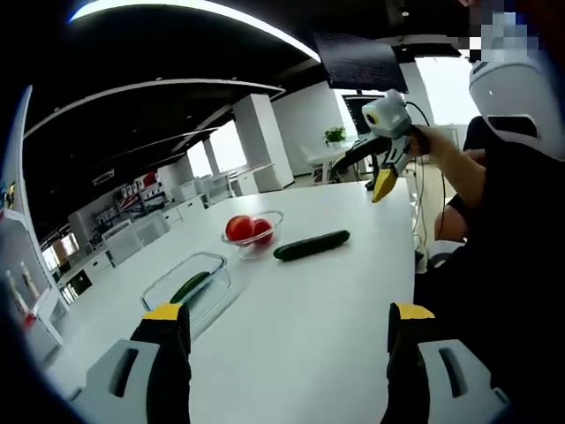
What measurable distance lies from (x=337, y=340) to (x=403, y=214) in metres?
0.357

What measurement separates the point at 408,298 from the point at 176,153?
23.444ft

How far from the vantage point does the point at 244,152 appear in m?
4.575

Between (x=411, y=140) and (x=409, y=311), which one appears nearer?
(x=409, y=311)

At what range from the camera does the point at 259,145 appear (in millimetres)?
4247

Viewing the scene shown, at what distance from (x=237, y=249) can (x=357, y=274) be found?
1.131 feet

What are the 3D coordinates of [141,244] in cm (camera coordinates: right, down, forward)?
(-93.8, 18.7, 90.9)

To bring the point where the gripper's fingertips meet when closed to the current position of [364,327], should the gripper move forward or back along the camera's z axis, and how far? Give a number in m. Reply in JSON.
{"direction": "forward", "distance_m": 0.070}

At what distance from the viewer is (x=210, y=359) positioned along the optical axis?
0.194m

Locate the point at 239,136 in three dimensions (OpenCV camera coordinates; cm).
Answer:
(-127.0, -202.8, 442.8)

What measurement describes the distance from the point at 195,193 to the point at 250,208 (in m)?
2.079

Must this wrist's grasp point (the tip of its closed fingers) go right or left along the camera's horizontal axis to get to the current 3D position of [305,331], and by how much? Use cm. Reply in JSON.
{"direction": "right", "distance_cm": 2.6}

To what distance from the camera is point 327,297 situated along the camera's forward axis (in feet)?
0.875

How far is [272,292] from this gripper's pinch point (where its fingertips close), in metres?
0.209

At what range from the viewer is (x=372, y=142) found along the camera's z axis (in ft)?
1.068

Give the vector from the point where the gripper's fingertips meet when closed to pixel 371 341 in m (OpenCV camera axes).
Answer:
(0.102, 0.102, 0.047)

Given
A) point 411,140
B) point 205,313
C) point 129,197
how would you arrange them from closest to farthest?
1. point 411,140
2. point 205,313
3. point 129,197

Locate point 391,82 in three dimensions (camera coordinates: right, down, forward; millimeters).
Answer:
(567, -729, 719)

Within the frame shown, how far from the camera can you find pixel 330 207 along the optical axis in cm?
59.8

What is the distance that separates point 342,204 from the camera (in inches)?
23.35

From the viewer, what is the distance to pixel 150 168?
496.3cm

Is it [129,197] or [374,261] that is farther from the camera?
[129,197]

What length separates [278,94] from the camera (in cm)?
433.8

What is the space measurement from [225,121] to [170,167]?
8.639ft

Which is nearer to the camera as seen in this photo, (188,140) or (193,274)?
(193,274)

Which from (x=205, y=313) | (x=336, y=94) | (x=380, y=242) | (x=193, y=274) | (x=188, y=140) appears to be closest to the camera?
(x=205, y=313)

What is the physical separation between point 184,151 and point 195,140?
70.8 cm
